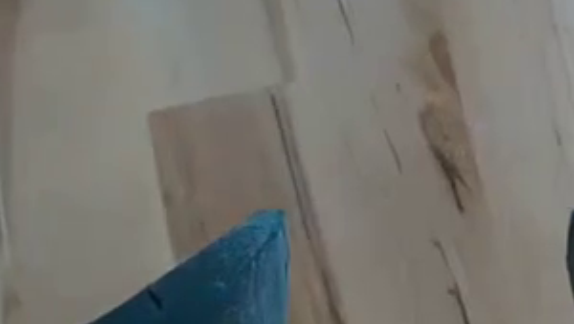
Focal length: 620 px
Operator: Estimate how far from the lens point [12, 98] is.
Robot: About 0.189 m from the camera.
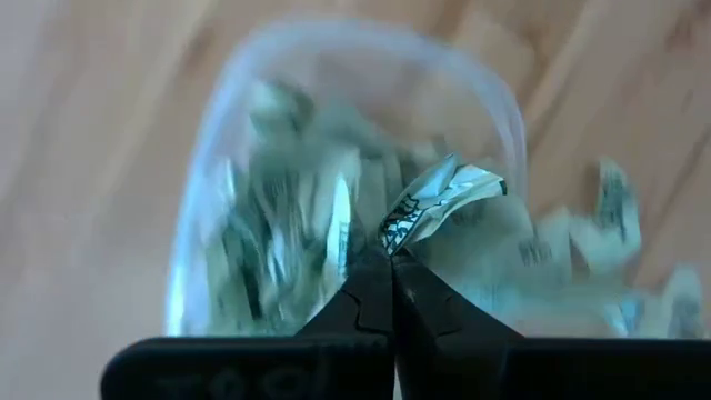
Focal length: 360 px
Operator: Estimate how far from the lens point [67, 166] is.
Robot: About 0.130 m from the camera.
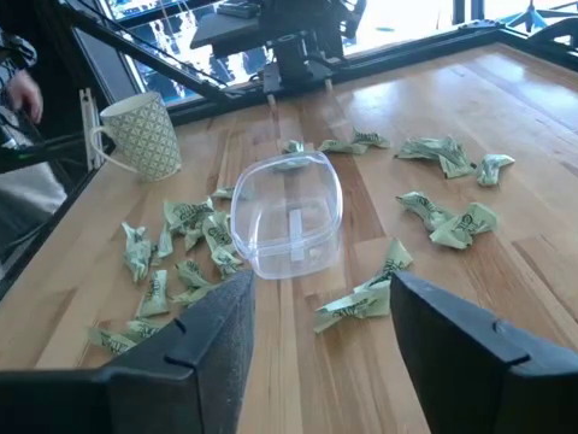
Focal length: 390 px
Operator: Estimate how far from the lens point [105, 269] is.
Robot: About 0.402 m from the camera.
